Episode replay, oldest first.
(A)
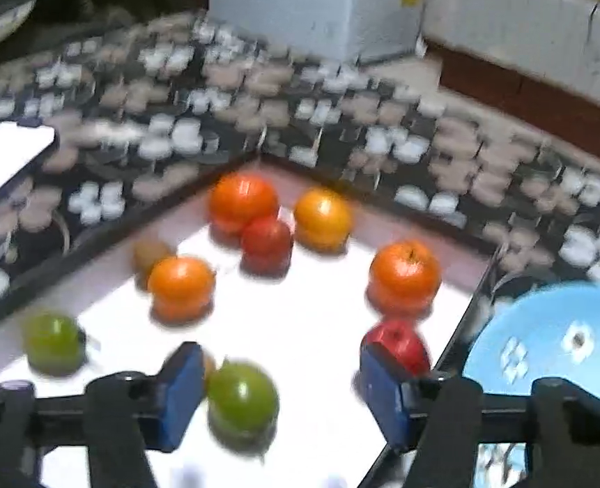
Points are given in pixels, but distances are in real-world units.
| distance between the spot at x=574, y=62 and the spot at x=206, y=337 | 164.3 centimetres. |
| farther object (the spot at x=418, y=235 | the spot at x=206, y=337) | The spot at x=418, y=235. |
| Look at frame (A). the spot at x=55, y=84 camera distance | 51.5 centimetres. |
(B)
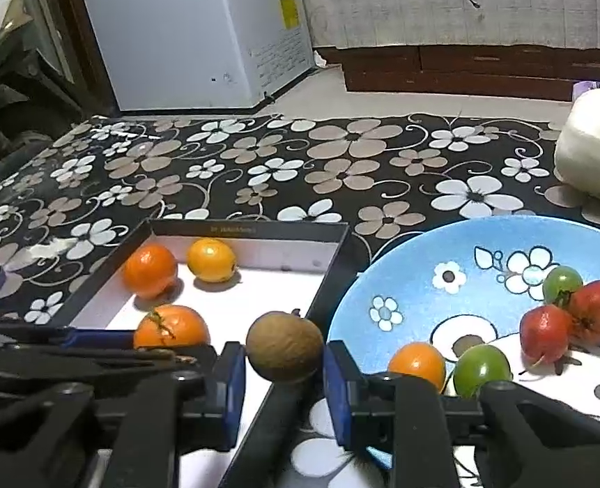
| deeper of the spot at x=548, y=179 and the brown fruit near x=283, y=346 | The spot at x=548, y=179. |
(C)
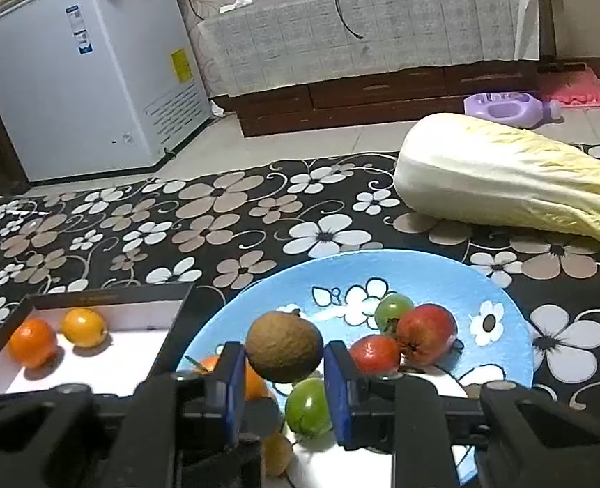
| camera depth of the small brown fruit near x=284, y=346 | 14.3 centimetres. |
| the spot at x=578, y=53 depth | 177.0 centimetres. |
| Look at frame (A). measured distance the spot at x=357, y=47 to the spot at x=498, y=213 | 165.7 centimetres. |
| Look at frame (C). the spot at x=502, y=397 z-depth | 8.6 centimetres. |
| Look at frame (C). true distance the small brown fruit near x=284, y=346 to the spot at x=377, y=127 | 175.2 centimetres. |
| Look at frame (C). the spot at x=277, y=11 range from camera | 167.0 centimetres. |
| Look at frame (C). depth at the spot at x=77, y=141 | 201.1 centimetres. |
